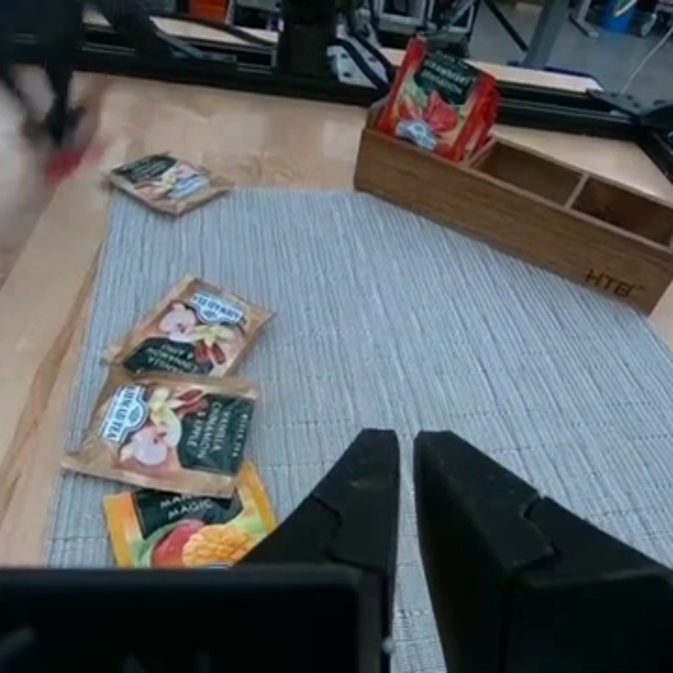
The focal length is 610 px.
### Measure the width of the red sachet from the image.
8.0 centimetres

### What's the z-distance of the red sachet from the camera?
44.1 centimetres

